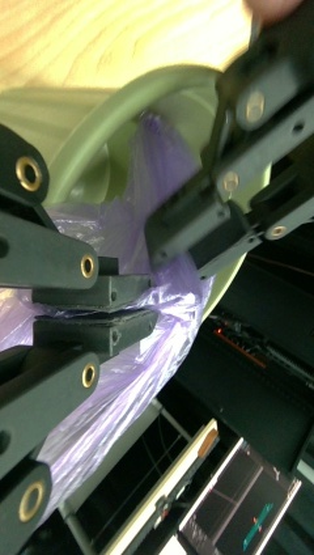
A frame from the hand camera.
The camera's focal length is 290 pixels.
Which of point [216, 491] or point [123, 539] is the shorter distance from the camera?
Point [123, 539]
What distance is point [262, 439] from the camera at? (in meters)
1.41 meters
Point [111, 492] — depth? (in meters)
1.68 meters
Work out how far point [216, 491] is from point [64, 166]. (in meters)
1.86 meters
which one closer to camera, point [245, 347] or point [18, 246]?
Point [18, 246]
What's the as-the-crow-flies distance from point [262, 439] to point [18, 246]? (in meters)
1.68 meters
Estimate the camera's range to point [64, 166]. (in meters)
0.09 meters
